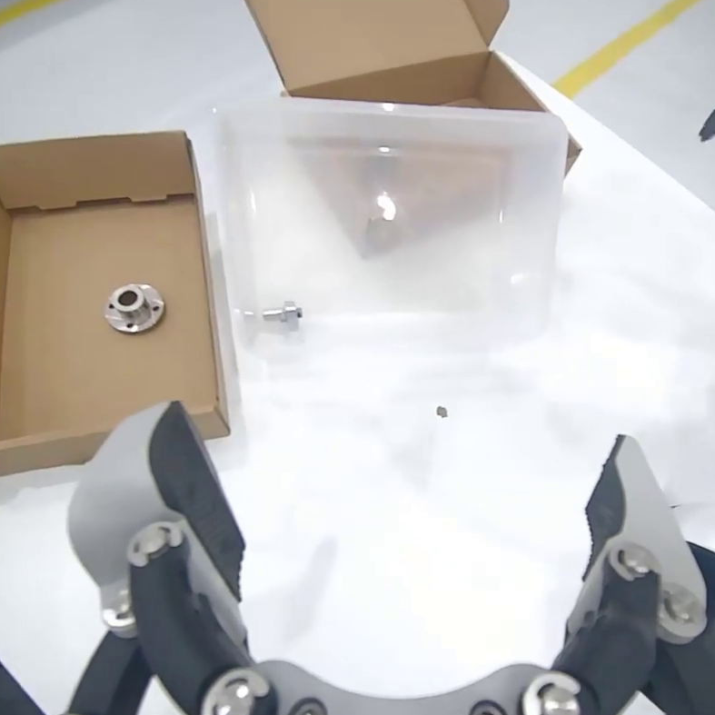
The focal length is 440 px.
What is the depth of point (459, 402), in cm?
47.5
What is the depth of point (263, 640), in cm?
36.5
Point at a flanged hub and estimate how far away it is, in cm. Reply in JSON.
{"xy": [134, 310], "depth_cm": 42.0}
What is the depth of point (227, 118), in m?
0.323
